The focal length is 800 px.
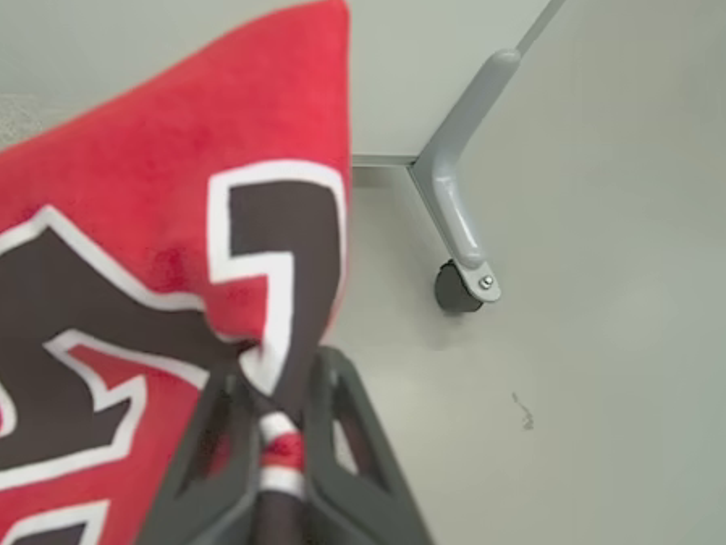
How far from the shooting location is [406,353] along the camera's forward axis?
83.8 centimetres

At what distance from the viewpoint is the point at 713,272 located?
3.733ft

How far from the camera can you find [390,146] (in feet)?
3.084

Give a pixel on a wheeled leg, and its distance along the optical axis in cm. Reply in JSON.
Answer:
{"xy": [461, 212], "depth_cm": 94.7}

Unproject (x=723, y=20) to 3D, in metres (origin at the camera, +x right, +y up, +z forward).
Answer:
(0.686, 0.486, 1.665)

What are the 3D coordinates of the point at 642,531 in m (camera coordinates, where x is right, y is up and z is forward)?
(0.273, -0.256, 0.823)

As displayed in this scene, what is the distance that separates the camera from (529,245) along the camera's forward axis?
3.400ft

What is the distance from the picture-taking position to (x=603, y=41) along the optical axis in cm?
142.0

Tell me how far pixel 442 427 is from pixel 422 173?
0.331 meters

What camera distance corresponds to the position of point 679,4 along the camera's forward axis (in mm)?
1626

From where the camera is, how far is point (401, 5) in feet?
2.533

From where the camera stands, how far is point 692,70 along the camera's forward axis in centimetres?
147.8
